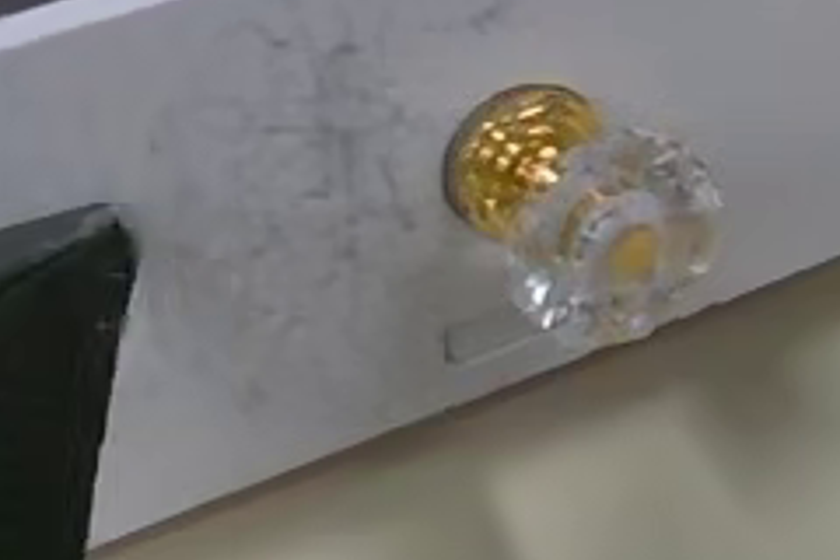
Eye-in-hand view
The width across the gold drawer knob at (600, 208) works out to 2.2 centimetres.
